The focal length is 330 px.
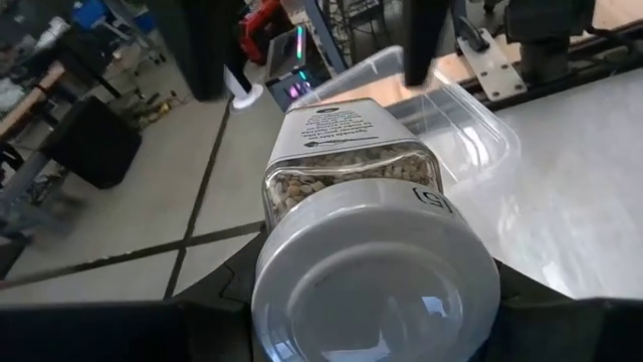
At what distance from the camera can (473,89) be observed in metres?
0.52

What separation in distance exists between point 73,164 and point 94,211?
434 millimetres

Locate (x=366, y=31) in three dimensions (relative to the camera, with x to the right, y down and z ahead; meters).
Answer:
(0.281, -1.006, 2.139)

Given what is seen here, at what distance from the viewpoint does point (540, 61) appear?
440 millimetres

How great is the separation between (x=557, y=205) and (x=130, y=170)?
3.36 m

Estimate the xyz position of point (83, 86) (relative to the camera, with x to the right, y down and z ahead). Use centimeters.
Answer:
(-269.6, -109.2, 361.6)

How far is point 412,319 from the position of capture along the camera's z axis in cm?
6.2

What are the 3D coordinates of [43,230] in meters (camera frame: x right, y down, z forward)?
(-2.635, 0.439, 3.026)

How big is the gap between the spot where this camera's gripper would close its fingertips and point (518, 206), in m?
0.36

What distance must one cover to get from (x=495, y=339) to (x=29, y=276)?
359.5 centimetres

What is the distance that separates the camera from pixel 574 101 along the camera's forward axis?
44.0 cm

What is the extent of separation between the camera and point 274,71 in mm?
1701

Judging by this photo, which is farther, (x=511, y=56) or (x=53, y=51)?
(x=53, y=51)

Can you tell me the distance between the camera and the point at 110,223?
2.57 meters

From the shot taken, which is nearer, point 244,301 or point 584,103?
point 244,301

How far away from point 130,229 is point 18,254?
4.962 ft

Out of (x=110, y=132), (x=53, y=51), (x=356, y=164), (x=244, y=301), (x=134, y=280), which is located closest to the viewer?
(x=244, y=301)

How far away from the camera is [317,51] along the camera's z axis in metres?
1.79

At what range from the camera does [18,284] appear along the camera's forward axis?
8.561ft

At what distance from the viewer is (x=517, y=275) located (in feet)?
0.23

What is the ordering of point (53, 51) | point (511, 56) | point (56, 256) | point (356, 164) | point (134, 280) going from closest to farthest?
point (356, 164) → point (511, 56) → point (134, 280) → point (56, 256) → point (53, 51)

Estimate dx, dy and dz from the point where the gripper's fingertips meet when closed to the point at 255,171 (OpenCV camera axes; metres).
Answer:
(-0.460, -0.103, 2.048)

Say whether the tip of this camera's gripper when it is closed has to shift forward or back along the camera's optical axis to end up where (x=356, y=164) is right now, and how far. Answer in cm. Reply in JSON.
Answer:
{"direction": "back", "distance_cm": 2.9}

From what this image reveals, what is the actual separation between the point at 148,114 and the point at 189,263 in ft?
7.92

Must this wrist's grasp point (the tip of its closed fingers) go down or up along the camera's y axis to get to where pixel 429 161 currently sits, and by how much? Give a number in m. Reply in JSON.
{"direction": "up", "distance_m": 0.025}

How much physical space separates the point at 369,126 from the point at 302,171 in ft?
0.10

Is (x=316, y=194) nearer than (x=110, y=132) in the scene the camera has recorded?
Yes
